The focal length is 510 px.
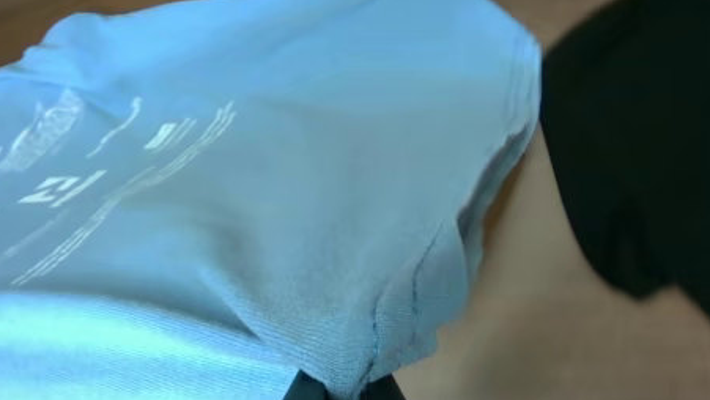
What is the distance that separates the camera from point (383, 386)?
78 mm

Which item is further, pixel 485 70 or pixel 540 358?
pixel 485 70

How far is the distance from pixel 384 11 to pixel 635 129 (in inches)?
9.48

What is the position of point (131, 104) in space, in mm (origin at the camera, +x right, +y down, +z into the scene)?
(-224, -95, 503)

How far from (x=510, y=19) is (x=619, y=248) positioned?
0.212 metres

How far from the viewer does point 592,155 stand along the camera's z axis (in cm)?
41.5

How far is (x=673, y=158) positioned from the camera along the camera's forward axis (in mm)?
399

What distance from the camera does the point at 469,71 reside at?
0.454 metres

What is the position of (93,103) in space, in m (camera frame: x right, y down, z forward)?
(-0.268, -0.099, 0.514)

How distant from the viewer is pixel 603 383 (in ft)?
1.312

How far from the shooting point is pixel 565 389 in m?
0.405

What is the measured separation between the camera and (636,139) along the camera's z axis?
40.7 cm

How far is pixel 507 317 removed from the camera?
0.421m

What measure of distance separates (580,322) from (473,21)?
270 millimetres

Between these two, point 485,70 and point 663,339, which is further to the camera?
point 485,70

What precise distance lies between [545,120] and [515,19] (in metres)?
0.095

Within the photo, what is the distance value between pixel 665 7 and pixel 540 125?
134 millimetres

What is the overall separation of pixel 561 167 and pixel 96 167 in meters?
0.427

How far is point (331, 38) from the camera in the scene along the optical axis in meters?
0.479

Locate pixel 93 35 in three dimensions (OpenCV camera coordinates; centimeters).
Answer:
(-27.4, -17.3, 52.5)
